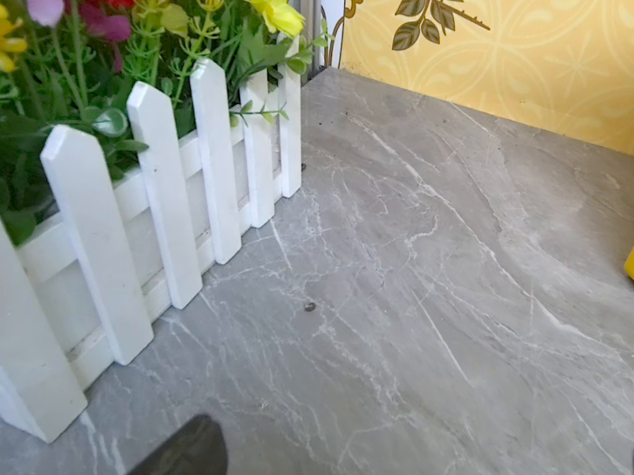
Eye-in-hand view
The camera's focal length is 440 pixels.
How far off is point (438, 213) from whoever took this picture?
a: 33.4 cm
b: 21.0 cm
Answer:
a
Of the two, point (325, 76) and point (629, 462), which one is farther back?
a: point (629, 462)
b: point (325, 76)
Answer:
b
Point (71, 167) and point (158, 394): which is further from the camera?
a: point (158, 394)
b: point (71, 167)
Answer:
a
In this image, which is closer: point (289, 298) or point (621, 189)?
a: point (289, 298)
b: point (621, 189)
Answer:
a
